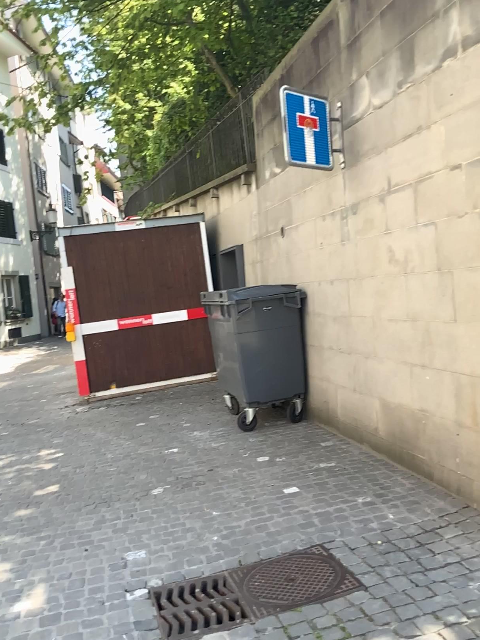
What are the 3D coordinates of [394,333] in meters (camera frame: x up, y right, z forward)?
(-0.09, 1.05, 4.26)

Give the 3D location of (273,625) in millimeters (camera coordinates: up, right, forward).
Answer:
(-1256, 140, 2601)

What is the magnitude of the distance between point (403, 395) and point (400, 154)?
1584 millimetres

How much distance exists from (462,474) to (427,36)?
2.52 metres

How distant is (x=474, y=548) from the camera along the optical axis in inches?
119

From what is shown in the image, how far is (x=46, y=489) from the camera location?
462 cm

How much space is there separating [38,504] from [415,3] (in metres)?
4.03

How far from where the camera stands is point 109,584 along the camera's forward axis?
3.14m

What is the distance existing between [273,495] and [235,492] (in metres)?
0.29

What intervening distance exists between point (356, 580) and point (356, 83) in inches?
134

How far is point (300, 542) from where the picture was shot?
10.9 ft

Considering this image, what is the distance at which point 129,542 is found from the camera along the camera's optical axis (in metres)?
3.60

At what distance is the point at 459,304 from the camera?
347 centimetres

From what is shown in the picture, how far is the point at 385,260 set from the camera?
4.31 metres

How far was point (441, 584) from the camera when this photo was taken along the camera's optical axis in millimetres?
2741

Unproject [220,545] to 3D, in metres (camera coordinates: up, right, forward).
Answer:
(-1.22, -0.10, 3.43)

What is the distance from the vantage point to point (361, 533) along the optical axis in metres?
3.34
